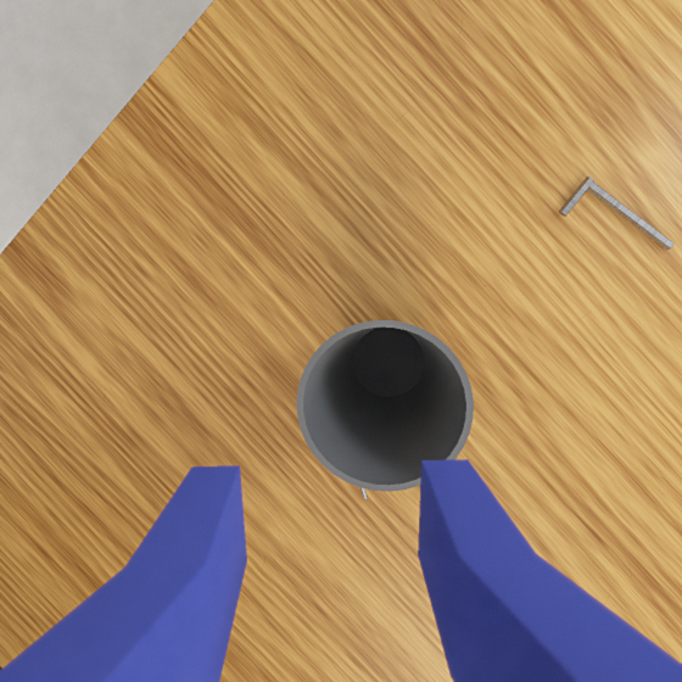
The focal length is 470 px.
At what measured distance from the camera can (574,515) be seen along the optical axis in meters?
0.311

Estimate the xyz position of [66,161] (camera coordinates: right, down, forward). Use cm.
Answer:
(-61.9, -40.5, 105.0)

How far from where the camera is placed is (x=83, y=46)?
3.316ft

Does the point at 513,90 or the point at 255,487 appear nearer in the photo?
the point at 513,90

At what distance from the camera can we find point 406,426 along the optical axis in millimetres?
258

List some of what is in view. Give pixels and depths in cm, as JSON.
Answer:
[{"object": "cup", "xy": [384, 404], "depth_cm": 29.6}, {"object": "hex key", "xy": [616, 207], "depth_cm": 27.8}]

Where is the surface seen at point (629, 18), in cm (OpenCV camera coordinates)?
(16.6, -18.5, 26.8)

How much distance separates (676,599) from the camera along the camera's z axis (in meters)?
0.311

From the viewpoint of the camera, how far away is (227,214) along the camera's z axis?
311mm

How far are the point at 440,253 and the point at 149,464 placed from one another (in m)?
0.256

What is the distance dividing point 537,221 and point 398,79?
0.122m

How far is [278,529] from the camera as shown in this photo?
1.109 feet

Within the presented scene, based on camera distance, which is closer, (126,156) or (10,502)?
(126,156)

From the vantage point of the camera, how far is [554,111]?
0.279 m

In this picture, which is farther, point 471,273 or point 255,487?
point 255,487

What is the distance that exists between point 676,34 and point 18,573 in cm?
58.3

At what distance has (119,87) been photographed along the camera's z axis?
39.89 inches

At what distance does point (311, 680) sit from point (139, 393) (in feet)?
0.822
